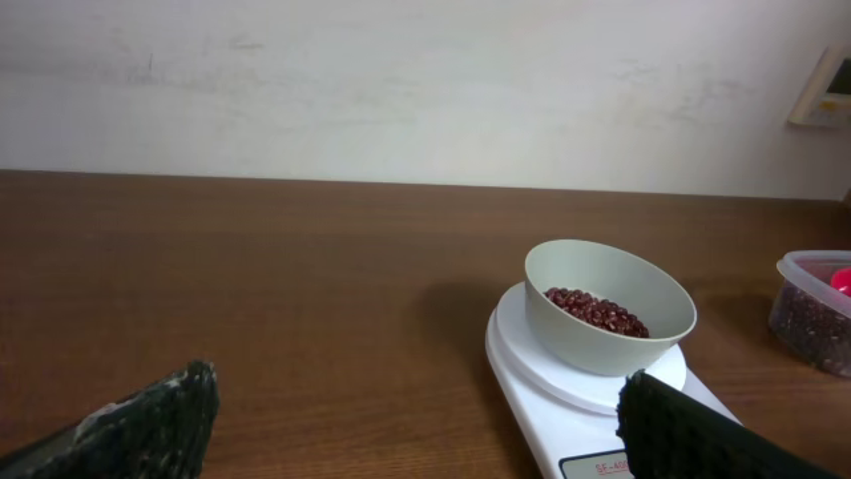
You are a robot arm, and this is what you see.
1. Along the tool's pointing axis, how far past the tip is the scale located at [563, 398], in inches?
5.5 inches or so.
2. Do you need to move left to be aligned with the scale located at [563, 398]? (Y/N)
N
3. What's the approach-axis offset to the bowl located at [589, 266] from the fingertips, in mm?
245 millimeters in the pointing direction.
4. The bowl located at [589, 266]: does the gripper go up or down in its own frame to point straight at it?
Shift down.
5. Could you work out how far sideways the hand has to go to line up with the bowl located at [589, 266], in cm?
Approximately 13.8 centimeters to the right.
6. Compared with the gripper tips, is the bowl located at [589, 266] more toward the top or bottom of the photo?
The bowl located at [589, 266] is closer to the top edge than the gripper tips.
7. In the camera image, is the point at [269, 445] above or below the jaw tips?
The point at [269, 445] appears below the jaw tips in the camera image.
